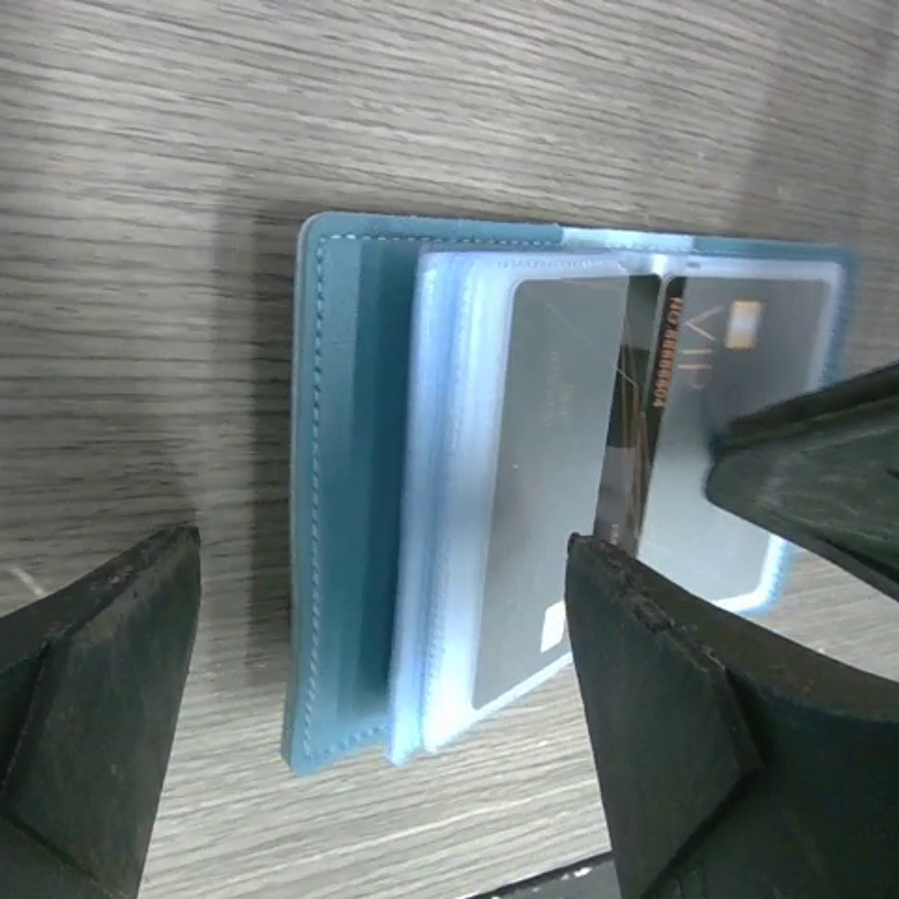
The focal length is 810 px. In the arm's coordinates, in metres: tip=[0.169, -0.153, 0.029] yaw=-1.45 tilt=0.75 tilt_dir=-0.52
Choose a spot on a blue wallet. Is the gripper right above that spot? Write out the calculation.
Blue wallet: at (362, 251)
Spot straight below the gripper: (379, 551)
Gap right in the image ≈ -0.004 m
Gap up in the image ≈ 0.054 m
Image right, in the arm's axes = (cos(yaw), sin(yaw)) = (cos(-1.45), sin(-1.45)) = (0.121, -0.993)
Image up, in the arm's axes = (-sin(yaw), cos(yaw)) = (0.993, 0.121)
Move = gap right × image right + gap up × image up = -0.004 × (0.121, -0.993) + 0.054 × (0.993, 0.121) = (0.053, 0.011) m
Target = tip + move = (0.169, -0.153) + (0.053, 0.011) = (0.222, -0.142) m
Length of the move = √(0.053² + 0.011²) = 0.054 m
Lined up (within 0.02 m)? 0.054 ≥ 0.02, so no
